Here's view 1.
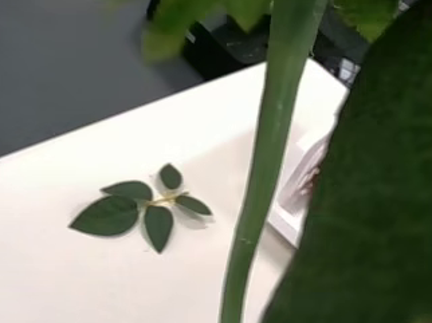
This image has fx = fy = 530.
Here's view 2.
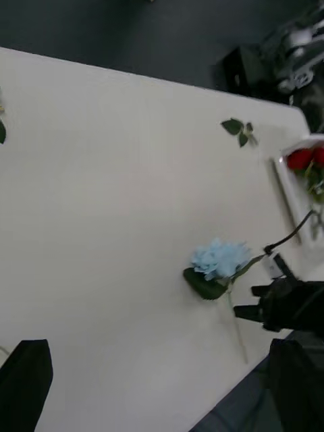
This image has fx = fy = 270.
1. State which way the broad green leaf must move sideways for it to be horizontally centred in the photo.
left
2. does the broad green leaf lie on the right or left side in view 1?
left
